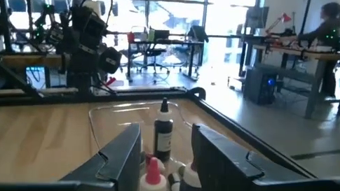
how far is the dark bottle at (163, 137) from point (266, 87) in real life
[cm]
347.0 centimetres
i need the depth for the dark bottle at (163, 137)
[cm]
42.1 centimetres
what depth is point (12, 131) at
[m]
0.494 metres
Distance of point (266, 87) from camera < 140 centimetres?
nope
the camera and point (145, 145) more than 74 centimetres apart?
nope
